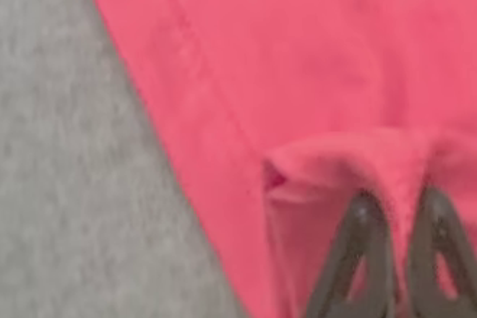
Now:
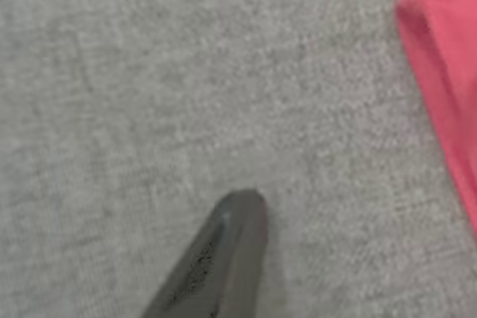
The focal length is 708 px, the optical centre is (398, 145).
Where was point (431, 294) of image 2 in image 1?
[26, 34]
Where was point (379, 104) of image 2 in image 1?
out of view
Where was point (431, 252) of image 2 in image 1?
[29, 8]
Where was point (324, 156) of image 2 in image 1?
out of view
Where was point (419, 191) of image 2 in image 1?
out of view
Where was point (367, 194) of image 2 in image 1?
out of view
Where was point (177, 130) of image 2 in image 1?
out of view
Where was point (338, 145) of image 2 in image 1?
out of view
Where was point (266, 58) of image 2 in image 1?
out of view
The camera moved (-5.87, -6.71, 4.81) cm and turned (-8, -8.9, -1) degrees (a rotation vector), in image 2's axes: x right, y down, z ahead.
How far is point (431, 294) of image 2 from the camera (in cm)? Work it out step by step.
In image 1: (26, 34)
Lens distortion: small
Corrected for the turn = (26, 34) rotated by (8, 8.9, 1) degrees = (150, -65)
Parallax in y = -65 − 294 = -359 px
Pixels from centre = -65 − 145 = -210 px
Depth = (focal length × move down − pixels from centre × move ahead) / parallax = (708 × (-6.71) − (-210) × 4.81) / (-359) = (-4750.68 − (-1010.1)) / (-359) = -3740.58 / (-359) = 10.4 cm
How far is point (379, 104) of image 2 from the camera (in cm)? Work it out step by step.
In image 1: out of view, so can't triangulate
Estimated depth ≈ 10.7 cm
